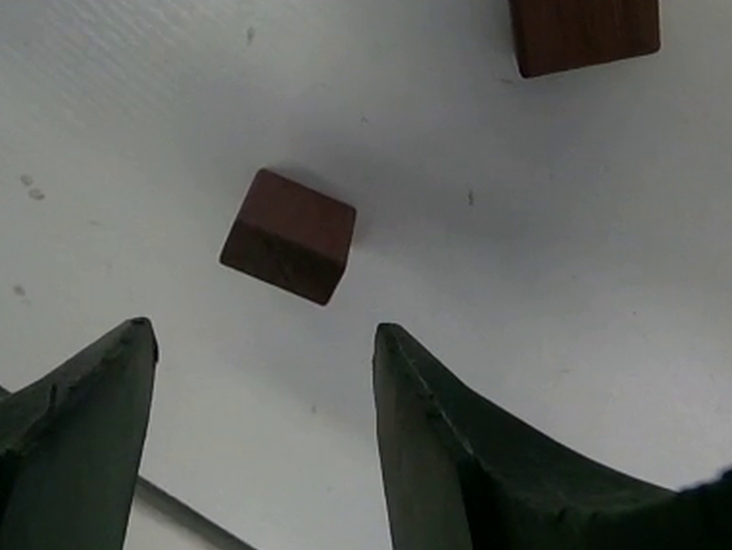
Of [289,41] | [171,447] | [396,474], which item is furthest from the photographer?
[171,447]

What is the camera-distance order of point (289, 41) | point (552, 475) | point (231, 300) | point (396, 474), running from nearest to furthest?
point (552, 475) → point (396, 474) → point (289, 41) → point (231, 300)

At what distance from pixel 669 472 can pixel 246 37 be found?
188mm

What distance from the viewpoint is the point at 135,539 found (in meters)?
0.29

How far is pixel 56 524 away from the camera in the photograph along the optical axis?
0.290 feet

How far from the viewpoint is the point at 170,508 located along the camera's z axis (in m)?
0.29

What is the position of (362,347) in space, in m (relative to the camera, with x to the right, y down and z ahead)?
(-0.002, 0.022, 0.235)

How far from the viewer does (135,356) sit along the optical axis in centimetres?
13.0

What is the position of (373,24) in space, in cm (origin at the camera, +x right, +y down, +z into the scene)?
(0.2, -6.0, 18.0)

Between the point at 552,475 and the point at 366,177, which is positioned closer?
the point at 552,475

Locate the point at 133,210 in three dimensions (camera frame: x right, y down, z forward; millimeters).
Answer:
(-68, -19, 214)

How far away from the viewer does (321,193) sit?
8.11 inches

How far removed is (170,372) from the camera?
0.25 m

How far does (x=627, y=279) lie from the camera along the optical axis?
21.4 cm

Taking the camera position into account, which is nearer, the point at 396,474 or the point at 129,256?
the point at 396,474

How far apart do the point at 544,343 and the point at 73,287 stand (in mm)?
146

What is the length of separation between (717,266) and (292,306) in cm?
11.7

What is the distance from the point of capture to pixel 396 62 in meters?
0.18

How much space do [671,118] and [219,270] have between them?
12.8 cm

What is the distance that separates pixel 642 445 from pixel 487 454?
0.18m

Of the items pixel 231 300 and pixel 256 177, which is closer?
pixel 256 177

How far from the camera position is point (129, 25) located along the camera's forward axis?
0.18 m

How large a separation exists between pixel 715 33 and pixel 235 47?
0.11 m
